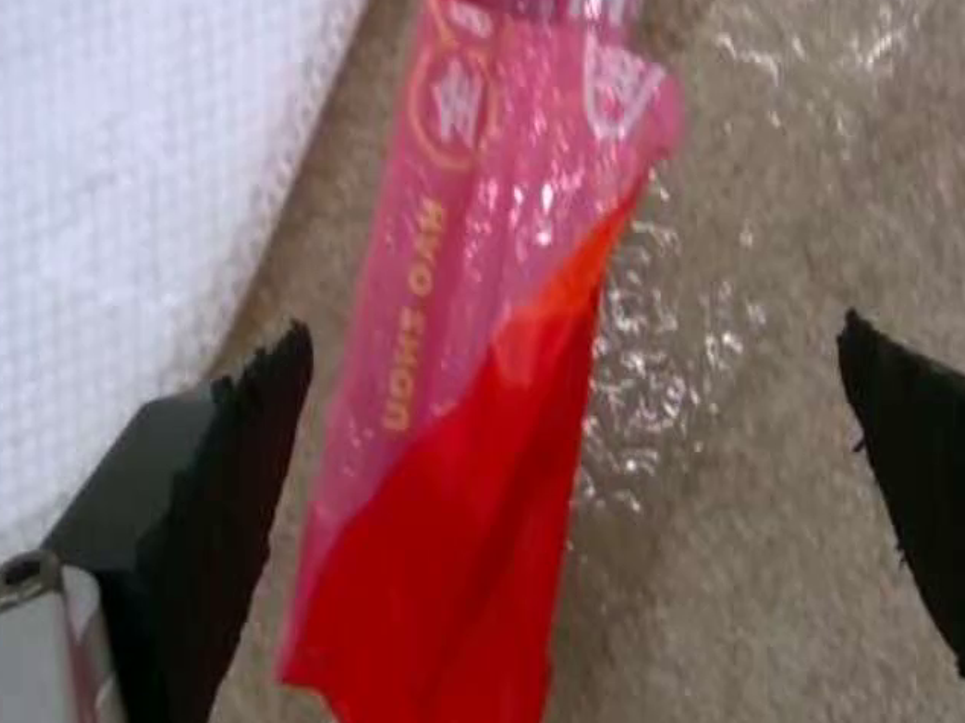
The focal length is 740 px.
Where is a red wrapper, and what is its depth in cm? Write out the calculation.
Location: (469, 460)
Edges: (356, 297), (594, 350)
Apparent size = √((594 − 356)² + (350 − 297)²) = 244 px
True size ≈ 4.4 cm
Distance = focal length × true size ÷ apparent size = 740 × 4.4 ÷ 244 = 13.3 cm
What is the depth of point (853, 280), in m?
0.17
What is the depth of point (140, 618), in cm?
7.8
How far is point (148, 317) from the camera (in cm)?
15.1
